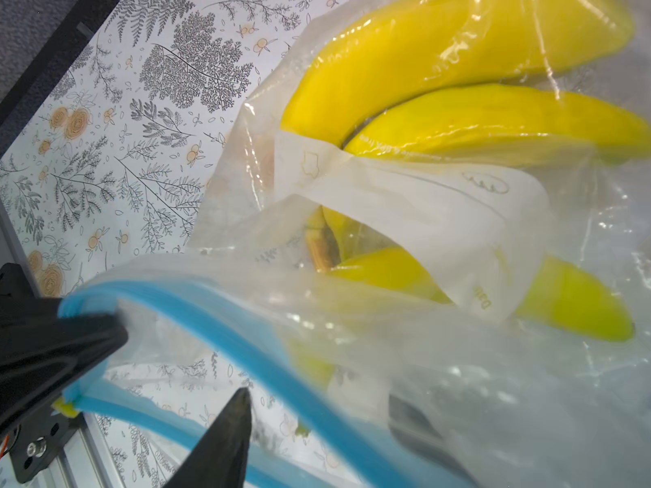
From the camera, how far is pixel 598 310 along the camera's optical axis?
122 mm

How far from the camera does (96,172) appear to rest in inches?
11.35

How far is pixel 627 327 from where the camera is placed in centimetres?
12.6

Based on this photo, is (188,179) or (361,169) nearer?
(361,169)

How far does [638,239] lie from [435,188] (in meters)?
0.12

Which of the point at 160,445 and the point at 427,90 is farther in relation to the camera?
the point at 160,445

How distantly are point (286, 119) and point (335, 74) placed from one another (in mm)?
32

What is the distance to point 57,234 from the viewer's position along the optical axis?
11.23 inches

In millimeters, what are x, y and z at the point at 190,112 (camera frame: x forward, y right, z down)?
(267, -135, -122)

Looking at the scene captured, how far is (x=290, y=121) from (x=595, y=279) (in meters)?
0.15

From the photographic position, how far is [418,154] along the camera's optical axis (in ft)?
0.43

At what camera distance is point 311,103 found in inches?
5.47

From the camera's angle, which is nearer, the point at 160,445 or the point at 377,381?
the point at 377,381

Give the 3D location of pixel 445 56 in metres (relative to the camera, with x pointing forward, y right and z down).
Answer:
(0.137, 0.059, -0.086)

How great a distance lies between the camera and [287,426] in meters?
0.17

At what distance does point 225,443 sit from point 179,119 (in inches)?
11.25

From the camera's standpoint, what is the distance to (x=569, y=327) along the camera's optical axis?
0.408 feet
